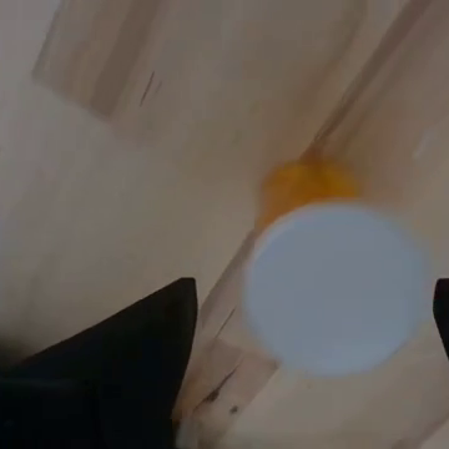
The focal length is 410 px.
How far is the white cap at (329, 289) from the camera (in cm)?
9.9
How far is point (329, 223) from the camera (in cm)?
8.9
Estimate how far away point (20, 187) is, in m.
0.148
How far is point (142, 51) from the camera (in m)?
0.133
